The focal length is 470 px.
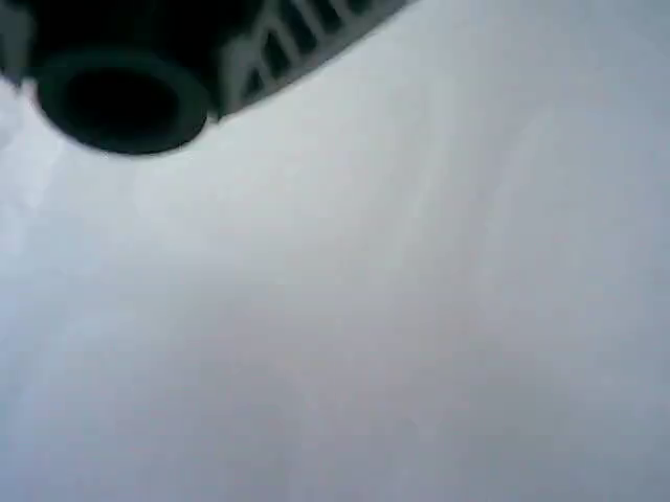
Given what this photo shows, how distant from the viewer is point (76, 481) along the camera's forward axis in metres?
0.21

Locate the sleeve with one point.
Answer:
(116, 99)

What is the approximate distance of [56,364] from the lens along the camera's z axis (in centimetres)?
21.0

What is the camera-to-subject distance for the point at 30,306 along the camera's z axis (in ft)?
0.69

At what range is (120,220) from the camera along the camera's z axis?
8.38 inches

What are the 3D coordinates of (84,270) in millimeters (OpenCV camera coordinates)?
(-117, 8, 212)

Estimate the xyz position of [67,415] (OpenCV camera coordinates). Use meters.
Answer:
(-0.124, 0.073, 0.210)

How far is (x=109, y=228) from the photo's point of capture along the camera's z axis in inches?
8.37

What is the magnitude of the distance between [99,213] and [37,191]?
29 millimetres

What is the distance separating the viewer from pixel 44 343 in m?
0.21

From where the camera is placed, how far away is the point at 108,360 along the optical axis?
0.694 feet

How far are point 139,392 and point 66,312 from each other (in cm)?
4.8

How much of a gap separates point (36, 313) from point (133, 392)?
0.182ft

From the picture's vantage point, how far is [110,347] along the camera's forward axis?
0.694 feet

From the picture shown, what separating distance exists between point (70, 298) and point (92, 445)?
66 millimetres
